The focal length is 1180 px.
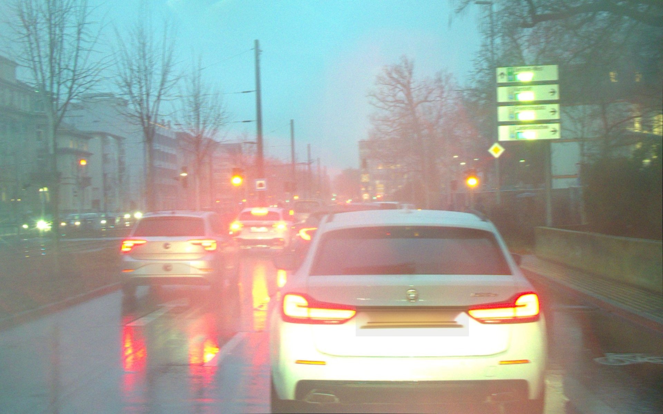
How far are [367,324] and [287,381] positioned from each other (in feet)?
1.96

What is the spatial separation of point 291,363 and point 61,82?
17.1m

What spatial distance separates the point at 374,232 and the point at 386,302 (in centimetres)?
53

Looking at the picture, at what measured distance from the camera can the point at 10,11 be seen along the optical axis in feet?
76.6

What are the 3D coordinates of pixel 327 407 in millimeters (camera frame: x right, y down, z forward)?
(-11, 1222, 7096)

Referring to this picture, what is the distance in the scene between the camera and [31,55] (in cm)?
2345

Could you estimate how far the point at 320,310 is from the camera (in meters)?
7.19

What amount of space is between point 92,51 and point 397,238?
53.6 ft

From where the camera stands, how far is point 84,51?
73.0 ft

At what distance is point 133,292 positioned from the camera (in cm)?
1917

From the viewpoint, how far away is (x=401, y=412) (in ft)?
23.2

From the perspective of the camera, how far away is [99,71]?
23520 millimetres

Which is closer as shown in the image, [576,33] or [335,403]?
[335,403]

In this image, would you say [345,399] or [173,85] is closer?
[345,399]

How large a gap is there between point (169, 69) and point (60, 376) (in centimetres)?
2376

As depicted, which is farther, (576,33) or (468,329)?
(576,33)

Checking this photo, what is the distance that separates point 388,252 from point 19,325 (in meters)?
8.66

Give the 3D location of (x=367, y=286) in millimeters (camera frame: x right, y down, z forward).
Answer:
(234, 504, 7160)

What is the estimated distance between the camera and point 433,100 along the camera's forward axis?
1368 inches

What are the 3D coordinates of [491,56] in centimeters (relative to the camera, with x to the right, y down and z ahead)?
(576, -518, 4199)

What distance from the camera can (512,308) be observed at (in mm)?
7109
